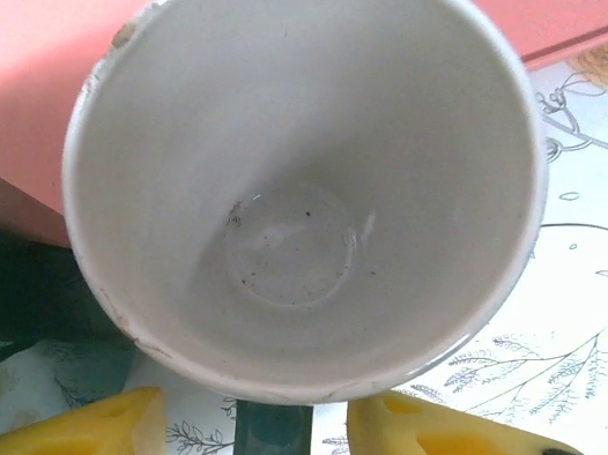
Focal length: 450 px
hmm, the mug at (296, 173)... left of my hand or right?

right

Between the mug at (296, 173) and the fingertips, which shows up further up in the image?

the mug at (296, 173)

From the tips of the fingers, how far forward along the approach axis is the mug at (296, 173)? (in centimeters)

6.7cm

